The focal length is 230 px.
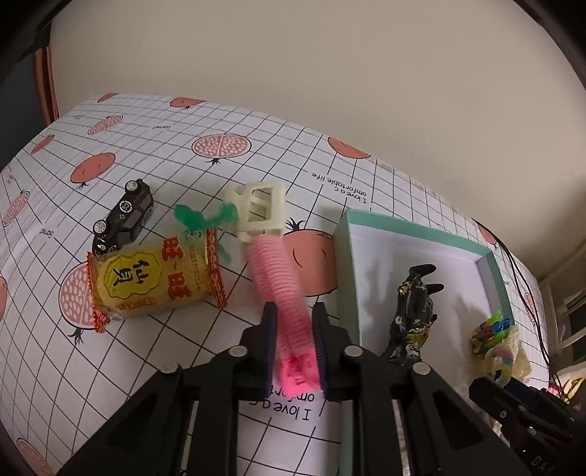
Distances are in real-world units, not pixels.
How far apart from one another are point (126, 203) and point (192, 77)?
33.4cm

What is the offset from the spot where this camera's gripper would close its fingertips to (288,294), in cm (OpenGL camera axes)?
(-0.1, 1.0, -0.1)

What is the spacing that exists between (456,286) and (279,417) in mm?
216

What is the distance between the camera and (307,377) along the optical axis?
0.359 ft

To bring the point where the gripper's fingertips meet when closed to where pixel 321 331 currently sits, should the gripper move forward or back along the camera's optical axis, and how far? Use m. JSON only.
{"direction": "back", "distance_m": 0.035}

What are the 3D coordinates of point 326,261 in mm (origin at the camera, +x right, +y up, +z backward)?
(29, -8, -183)

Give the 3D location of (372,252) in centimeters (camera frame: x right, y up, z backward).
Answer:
(7.2, -0.1, -19.3)

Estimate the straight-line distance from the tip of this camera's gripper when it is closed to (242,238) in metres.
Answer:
0.072

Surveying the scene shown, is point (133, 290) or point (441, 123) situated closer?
point (133, 290)

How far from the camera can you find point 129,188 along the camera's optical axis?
139 millimetres

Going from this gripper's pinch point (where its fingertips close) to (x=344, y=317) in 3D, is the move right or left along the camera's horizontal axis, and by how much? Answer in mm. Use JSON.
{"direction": "right", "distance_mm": 37}

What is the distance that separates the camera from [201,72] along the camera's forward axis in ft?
0.950

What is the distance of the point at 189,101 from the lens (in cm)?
30.3

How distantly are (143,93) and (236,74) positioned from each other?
0.231 m

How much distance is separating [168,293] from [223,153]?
0.589 ft

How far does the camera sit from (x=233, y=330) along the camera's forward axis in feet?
0.449

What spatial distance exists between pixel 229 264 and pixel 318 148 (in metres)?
0.203

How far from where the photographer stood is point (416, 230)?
19.6 centimetres

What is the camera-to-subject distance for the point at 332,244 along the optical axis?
194 millimetres

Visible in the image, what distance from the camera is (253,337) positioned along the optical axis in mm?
91

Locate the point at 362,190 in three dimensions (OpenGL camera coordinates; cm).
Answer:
(8.3, 7.2, -24.8)

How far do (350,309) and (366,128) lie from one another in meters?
0.296

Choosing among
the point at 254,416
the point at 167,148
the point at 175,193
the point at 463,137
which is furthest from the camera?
the point at 463,137

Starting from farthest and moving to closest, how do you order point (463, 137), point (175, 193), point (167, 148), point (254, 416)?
1. point (463, 137)
2. point (167, 148)
3. point (175, 193)
4. point (254, 416)

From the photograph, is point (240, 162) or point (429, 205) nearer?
point (240, 162)

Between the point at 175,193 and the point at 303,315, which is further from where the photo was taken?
the point at 175,193

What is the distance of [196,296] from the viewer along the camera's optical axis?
12.8 centimetres
